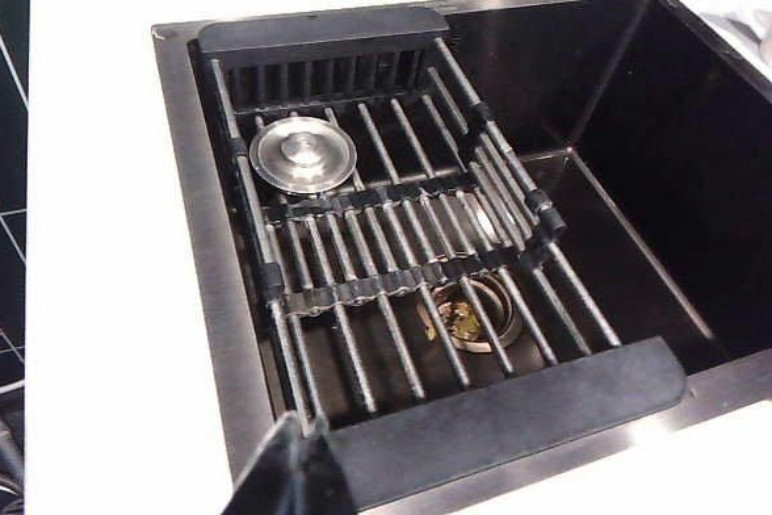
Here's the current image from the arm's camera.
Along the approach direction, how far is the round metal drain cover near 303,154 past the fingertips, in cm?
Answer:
37
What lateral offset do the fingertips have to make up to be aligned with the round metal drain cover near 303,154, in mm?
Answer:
42 to the left
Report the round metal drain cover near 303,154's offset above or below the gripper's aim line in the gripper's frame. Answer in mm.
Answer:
119 down
